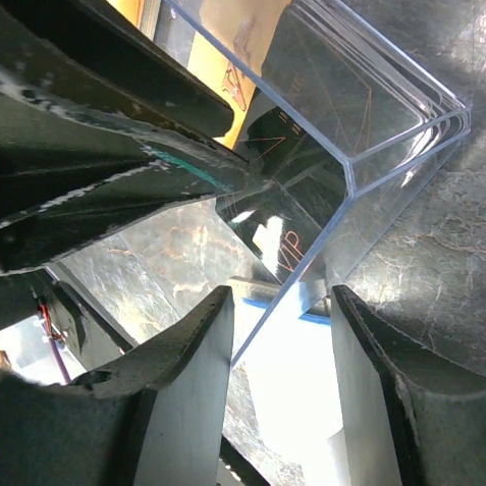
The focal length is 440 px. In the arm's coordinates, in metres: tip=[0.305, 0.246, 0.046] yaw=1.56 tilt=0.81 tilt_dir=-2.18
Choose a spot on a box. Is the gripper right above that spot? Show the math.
Box: at (386, 129)
Spot straight below the gripper: (347, 252)
Gap right in the image ≈ 0.021 m
Gap up in the image ≈ 0.054 m
Image right, in the arm's axes = (cos(yaw), sin(yaw)) = (cos(1.56), sin(1.56)) = (0.011, 1.000)
Image up, in the arm's axes = (-sin(yaw), cos(yaw)) = (-1.000, 0.011)
Move = gap right × image right + gap up × image up = 0.021 × (0.011, 1.000) + 0.054 × (-1.000, 0.011) = (-0.054, 0.022) m
Target = tip + move = (0.305, 0.246) + (-0.054, 0.022) = (0.251, 0.268) m
Distance to move = √((-0.054)² + 0.022²) = 0.058 m
Lined up (within 0.02 m)? 0.058 ≥ 0.02, so no
